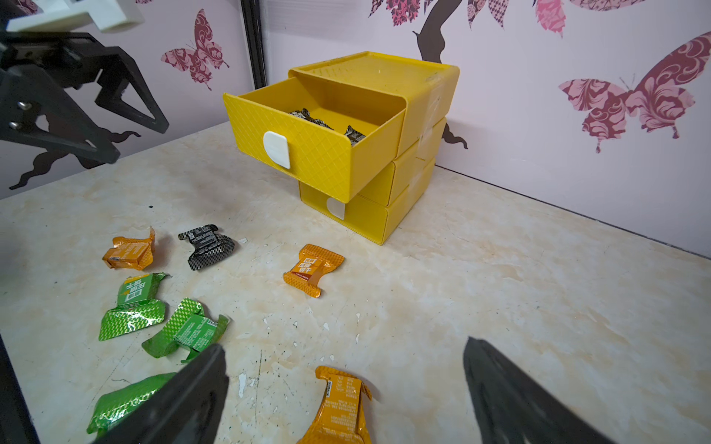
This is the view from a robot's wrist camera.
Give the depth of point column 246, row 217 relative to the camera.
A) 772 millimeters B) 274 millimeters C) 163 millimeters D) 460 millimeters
D)
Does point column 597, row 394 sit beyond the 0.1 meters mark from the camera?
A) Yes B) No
A)
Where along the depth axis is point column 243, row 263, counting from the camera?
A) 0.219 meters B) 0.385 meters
B)
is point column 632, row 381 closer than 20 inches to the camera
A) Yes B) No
A)
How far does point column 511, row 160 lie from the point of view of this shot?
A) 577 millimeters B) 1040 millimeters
A)
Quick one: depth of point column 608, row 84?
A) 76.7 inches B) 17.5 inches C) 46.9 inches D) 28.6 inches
B)
